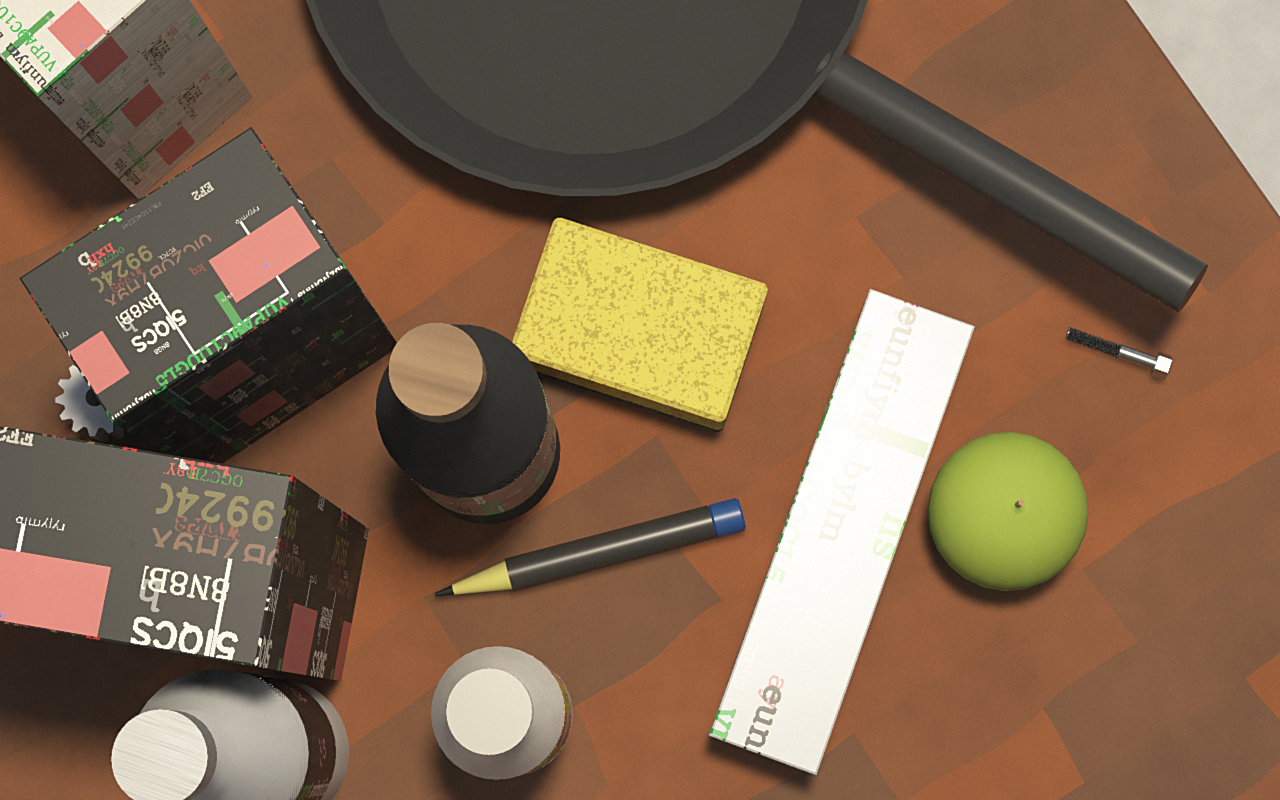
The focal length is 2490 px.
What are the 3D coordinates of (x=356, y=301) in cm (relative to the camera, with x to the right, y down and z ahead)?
(-10.4, -3.6, 90.8)

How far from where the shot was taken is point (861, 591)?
971 mm

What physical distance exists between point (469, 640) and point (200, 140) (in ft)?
0.775

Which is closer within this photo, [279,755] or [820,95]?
[279,755]

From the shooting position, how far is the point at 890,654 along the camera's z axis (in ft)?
3.307

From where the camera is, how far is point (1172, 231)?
1.030 m

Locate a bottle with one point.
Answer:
(468, 421)

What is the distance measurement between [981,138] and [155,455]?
14.16 inches

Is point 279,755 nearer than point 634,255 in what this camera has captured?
Yes

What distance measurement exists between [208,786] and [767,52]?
16.07 inches

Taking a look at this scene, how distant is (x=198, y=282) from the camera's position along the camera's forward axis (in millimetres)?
855

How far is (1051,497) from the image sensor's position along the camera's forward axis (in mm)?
960

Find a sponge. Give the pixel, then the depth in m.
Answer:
[639, 324], 0.990 m

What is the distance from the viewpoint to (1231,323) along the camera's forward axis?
1.025 metres

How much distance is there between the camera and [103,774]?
39.56 inches

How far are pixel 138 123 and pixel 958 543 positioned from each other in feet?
1.174

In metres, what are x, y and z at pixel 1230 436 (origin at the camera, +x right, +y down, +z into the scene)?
(0.242, 0.015, 1.018)

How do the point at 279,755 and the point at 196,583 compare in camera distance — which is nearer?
the point at 196,583

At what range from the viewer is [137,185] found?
1.021m
